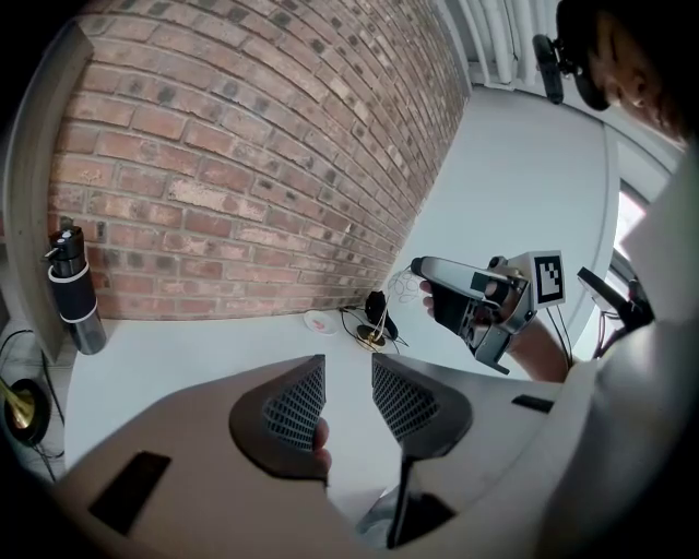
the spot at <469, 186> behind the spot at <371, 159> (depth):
27.2 cm
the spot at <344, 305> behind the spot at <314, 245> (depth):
34.4 cm
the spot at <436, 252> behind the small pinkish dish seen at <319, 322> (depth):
24.3 cm
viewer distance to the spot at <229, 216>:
33.1 cm
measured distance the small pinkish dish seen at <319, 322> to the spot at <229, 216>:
50.5 cm
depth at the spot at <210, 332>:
37.4 cm
